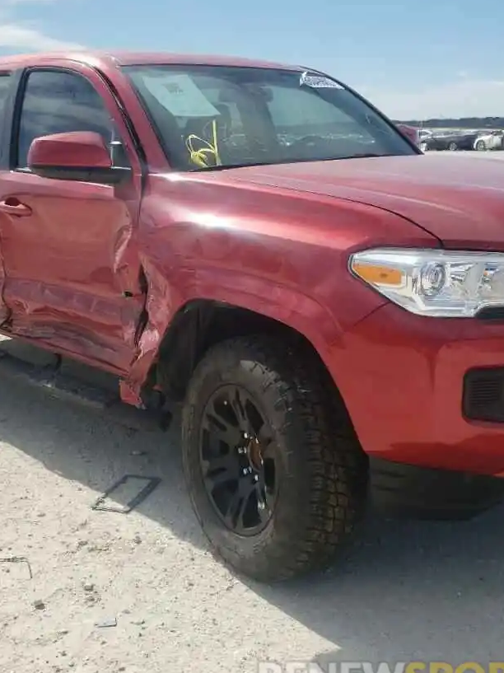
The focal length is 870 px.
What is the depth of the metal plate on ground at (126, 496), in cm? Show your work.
Endpoints: (91, 508), (160, 479)
True span: about 34.9 cm
Apparent span = sqrt((160 - 91)^2 + (508 - 479)^2) = 75 px
Distance = focal length * true span / apparent span = 870 * 34.9 / 75 = 404.8 cm
